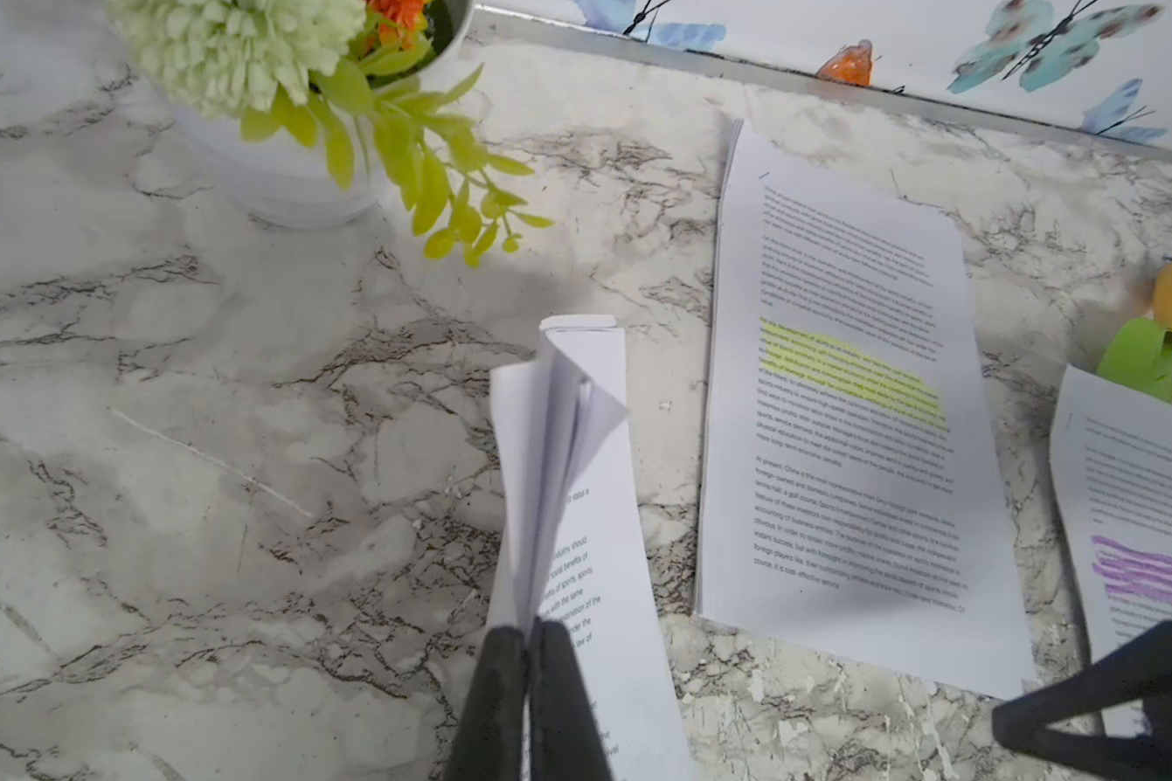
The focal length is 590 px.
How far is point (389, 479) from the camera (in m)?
0.265
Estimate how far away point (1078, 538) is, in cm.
37.6
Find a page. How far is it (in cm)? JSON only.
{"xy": [852, 505], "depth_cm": 33.5}
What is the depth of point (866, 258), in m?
0.411
